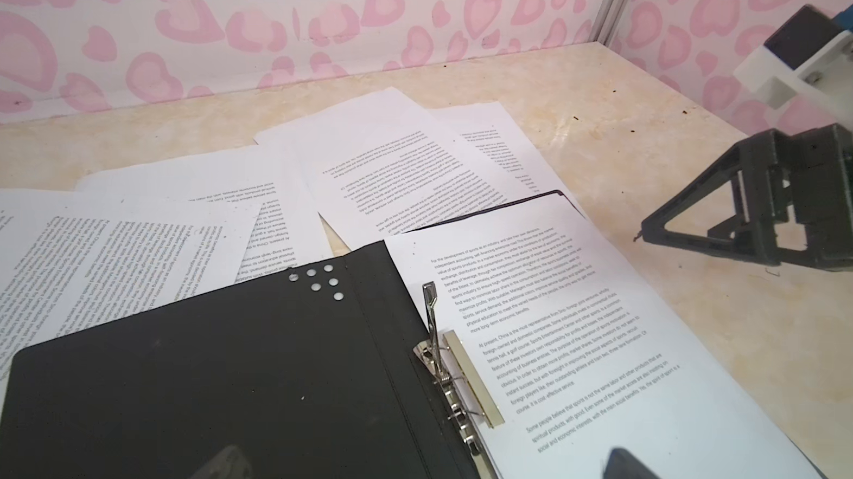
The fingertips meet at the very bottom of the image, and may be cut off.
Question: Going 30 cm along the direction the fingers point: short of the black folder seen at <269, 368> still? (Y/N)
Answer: N

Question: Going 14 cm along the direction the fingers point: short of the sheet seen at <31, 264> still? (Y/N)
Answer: Y

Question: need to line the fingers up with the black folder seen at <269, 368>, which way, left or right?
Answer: left

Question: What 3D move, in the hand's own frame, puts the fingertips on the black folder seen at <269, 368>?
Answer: left: 10.6 cm / down: 9.5 cm / forward: 14.2 cm

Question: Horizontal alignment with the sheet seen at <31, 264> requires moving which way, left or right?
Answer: left

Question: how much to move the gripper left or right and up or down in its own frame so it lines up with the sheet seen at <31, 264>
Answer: left: 31.5 cm / down: 4.8 cm

